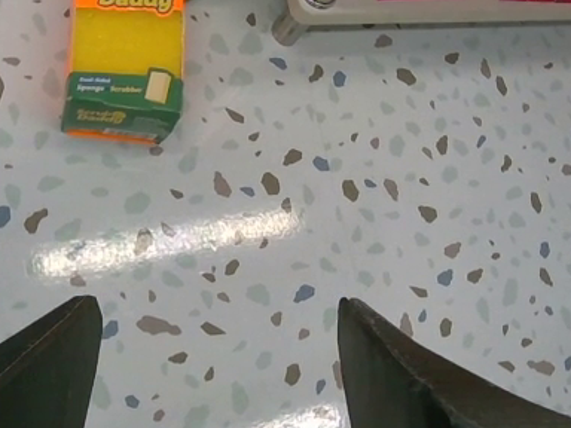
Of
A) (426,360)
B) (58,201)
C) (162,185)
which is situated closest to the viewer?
(426,360)

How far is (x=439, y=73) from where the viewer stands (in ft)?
1.812

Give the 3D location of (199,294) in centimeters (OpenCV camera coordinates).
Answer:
(-6.2, 5.8, 41.4)

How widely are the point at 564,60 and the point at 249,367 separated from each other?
47.3cm

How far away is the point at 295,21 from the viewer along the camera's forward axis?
46.1cm

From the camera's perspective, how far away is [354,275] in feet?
1.539

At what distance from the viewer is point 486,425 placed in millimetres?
72

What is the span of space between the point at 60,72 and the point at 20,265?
141 millimetres

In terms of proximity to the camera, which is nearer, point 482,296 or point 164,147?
point 164,147

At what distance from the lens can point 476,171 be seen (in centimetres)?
54.5

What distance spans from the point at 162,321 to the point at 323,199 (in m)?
0.162

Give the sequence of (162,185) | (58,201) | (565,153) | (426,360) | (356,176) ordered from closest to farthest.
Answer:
(426,360)
(58,201)
(162,185)
(356,176)
(565,153)

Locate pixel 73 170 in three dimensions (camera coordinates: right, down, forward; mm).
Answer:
(-148, -31, 395)

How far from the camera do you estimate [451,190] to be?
0.528m

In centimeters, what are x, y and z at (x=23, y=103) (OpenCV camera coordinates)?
(-18.2, -7.7, 39.0)

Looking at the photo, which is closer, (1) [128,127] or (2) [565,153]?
(1) [128,127]

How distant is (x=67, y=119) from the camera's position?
0.365 metres

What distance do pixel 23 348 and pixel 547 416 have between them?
0.086 metres

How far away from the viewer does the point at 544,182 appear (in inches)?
22.76

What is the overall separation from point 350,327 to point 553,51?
0.594 metres

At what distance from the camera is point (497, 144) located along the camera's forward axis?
0.564 metres

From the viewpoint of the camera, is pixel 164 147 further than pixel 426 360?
Yes

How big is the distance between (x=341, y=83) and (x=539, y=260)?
0.249 meters
